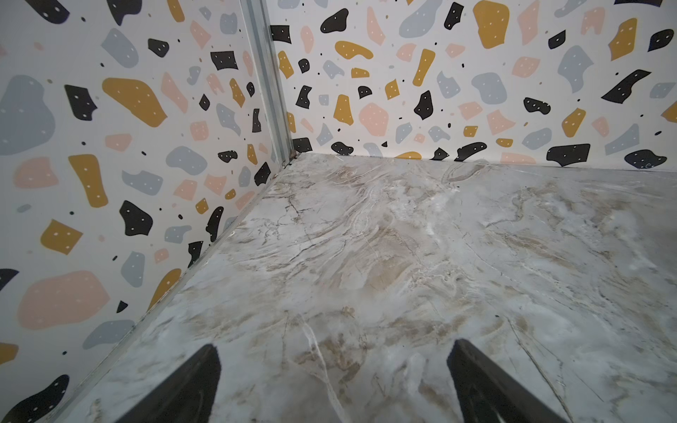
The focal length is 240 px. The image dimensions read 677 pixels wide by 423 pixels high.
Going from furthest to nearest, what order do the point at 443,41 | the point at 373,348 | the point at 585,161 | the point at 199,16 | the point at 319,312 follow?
the point at 585,161 → the point at 443,41 → the point at 199,16 → the point at 319,312 → the point at 373,348

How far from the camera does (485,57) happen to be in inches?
14.37

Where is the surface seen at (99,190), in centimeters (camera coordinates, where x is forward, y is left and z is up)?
(24.5, 24.2, 3.0)

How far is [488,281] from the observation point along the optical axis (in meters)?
0.24

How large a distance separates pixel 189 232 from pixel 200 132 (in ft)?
0.45

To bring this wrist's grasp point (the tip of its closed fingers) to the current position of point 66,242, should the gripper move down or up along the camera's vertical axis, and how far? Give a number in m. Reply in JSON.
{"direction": "up", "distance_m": 0.033}

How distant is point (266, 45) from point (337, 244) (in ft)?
1.20

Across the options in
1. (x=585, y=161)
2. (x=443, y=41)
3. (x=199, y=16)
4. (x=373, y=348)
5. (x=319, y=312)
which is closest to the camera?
(x=373, y=348)

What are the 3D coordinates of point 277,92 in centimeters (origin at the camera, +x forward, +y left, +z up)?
(46.5, 11.1, 23.6)

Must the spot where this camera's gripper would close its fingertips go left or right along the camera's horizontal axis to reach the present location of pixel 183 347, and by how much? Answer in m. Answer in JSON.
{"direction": "left", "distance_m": 0.135}

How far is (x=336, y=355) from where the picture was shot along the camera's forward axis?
7.79 inches

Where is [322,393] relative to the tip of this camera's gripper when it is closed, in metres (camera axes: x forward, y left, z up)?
(0.085, 0.008, -0.070)

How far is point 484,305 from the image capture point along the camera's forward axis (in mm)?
218

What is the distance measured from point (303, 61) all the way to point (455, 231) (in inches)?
15.12

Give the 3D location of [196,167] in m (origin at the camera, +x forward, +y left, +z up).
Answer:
(0.351, 0.203, 0.075)

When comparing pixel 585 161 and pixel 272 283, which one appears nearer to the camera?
pixel 272 283

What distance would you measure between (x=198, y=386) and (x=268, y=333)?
0.479 ft

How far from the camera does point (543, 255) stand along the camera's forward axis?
25.3cm

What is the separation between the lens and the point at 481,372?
0.243 feet

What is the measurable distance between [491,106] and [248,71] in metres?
0.42

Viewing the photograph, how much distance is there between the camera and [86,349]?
0.25 metres

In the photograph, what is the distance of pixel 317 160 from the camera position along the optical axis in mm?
476

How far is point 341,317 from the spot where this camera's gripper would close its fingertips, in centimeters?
13.3

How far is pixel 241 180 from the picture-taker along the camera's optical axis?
0.44m

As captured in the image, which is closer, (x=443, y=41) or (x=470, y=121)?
(x=443, y=41)

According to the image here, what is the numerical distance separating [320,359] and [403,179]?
0.29 m

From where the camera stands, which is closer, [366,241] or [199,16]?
[366,241]
